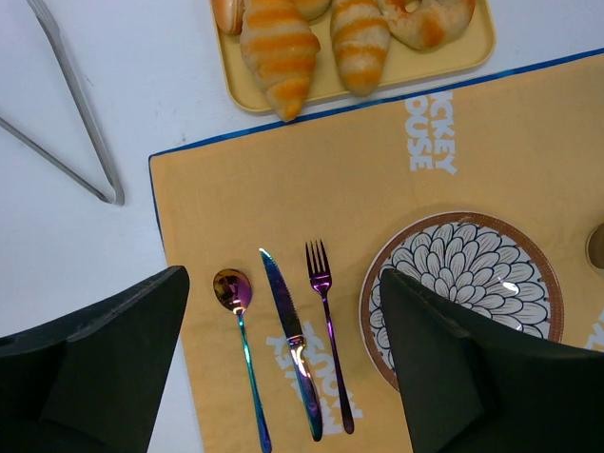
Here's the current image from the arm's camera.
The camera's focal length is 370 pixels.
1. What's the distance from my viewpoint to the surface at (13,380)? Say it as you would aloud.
Six centimetres
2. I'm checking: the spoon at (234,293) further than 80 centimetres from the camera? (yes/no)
No
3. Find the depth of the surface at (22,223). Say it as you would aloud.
Forty-two centimetres
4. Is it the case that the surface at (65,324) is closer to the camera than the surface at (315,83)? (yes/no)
Yes
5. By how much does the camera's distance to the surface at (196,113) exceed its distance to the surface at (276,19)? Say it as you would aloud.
Six centimetres
